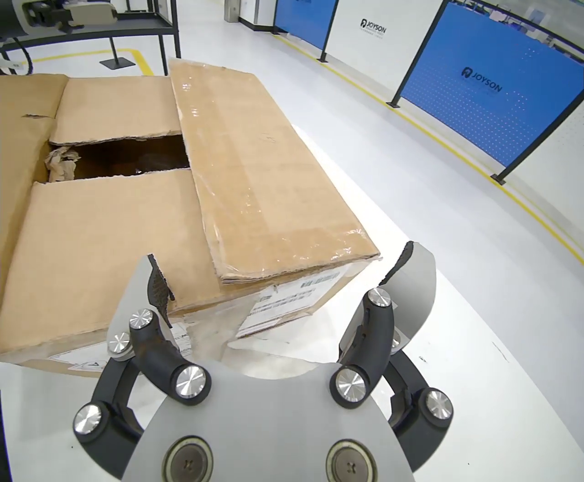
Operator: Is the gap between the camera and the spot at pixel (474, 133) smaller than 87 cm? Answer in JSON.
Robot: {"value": false}
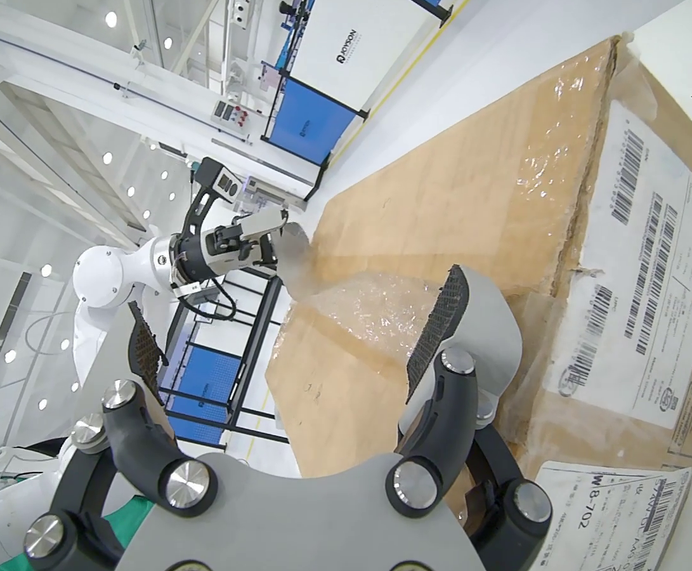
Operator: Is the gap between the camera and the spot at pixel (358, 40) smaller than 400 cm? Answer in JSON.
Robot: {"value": true}
